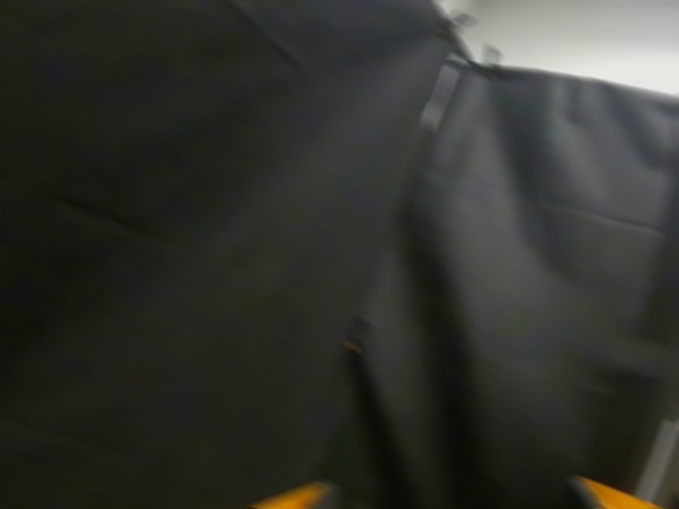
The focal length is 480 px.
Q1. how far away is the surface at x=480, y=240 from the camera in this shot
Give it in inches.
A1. From the lens, the surface at x=480, y=240 is about 34.8 inches away.

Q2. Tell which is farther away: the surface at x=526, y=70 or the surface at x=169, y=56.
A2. Of the surface at x=526, y=70 and the surface at x=169, y=56, the one with the larger depth is the surface at x=526, y=70.

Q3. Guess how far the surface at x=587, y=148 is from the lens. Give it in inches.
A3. From the viewpoint of this photo, the surface at x=587, y=148 is 34.5 inches away.

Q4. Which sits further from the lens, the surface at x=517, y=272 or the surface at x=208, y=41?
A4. In this photo, of the surface at x=208, y=41 and the surface at x=517, y=272, the more distant one is the surface at x=517, y=272.

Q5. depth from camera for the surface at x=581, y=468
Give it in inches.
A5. The surface at x=581, y=468 appears at a camera distance of 26.1 inches.

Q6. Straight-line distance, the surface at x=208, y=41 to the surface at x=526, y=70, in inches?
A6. Taking depth into account, the surface at x=208, y=41 and the surface at x=526, y=70 are 31.8 inches apart.

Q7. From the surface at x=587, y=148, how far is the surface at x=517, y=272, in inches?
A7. From the surface at x=587, y=148 to the surface at x=517, y=272 it is 14.1 inches.

